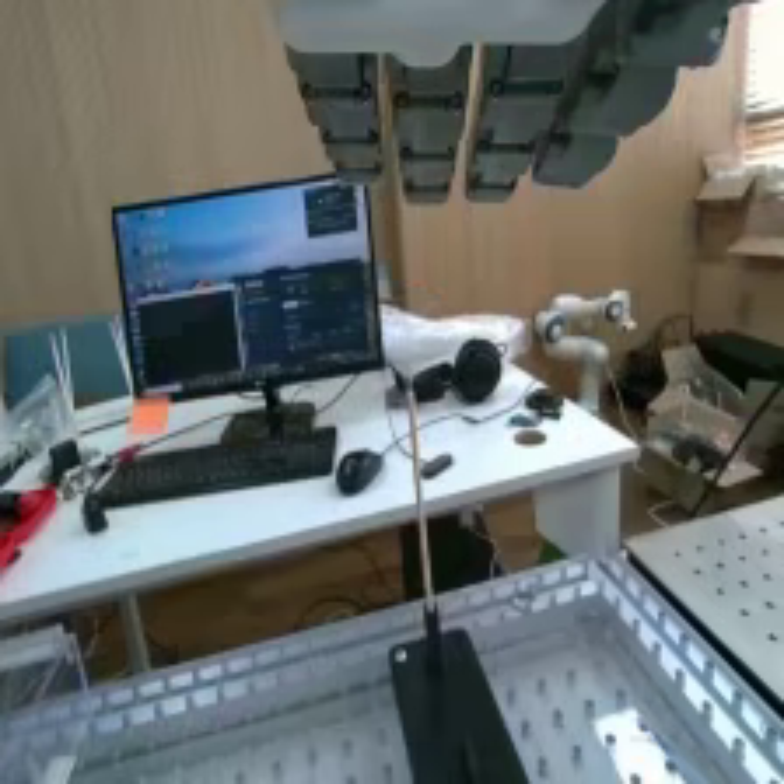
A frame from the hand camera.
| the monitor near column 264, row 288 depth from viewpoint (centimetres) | 101.8 |
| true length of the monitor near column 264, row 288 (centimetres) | 53.5 |
